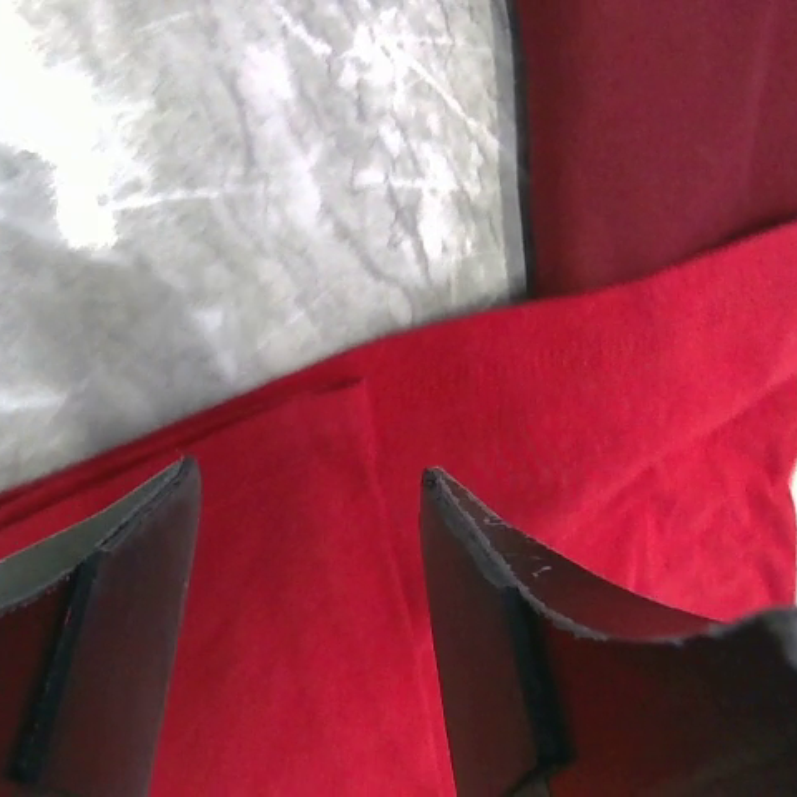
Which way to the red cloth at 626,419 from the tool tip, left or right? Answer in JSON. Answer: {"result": "right"}
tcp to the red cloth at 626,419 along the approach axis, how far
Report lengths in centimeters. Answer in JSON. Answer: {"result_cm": 5.9}
